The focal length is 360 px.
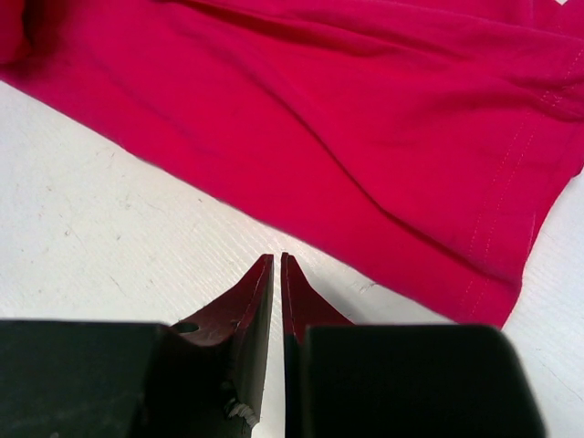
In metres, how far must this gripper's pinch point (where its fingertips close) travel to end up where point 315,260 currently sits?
0.067

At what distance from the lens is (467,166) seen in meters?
0.184

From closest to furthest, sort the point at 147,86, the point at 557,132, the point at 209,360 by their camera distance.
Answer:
the point at 209,360, the point at 557,132, the point at 147,86

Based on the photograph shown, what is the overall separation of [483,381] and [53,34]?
35.6 cm

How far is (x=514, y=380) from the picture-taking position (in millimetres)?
32

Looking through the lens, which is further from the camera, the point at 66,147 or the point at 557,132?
the point at 66,147

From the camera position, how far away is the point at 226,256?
0.750 feet

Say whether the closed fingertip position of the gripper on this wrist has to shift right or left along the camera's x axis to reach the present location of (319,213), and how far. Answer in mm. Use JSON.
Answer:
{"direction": "right", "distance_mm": 22}

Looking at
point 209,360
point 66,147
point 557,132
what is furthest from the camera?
point 66,147

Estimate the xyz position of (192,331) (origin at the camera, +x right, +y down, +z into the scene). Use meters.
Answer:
(-0.020, 0.022, 0.072)

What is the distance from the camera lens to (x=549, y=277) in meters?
0.180

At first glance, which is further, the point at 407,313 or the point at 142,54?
the point at 142,54

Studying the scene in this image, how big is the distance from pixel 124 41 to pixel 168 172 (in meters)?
0.104

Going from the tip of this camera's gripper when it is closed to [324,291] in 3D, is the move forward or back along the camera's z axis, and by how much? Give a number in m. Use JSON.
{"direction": "forward", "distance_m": 0.061}

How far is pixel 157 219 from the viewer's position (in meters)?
0.245

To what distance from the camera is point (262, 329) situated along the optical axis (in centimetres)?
8.2

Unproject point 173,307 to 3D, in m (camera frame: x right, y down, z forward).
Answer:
(-0.078, 0.055, 0.236)

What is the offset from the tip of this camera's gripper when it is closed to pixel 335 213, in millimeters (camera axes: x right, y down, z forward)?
(31, -23, 53)

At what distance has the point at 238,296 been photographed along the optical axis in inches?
3.86

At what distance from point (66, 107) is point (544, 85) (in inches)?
12.28

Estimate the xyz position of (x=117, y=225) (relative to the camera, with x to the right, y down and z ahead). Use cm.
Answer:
(-12.5, 0.1, 25.3)

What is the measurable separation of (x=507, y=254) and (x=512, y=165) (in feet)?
0.147

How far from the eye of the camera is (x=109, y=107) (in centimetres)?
25.2

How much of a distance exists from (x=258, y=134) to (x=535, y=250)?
0.166 meters

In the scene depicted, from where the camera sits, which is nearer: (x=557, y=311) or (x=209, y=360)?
(x=209, y=360)

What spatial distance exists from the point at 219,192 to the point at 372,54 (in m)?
0.122

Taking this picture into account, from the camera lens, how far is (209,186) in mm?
230
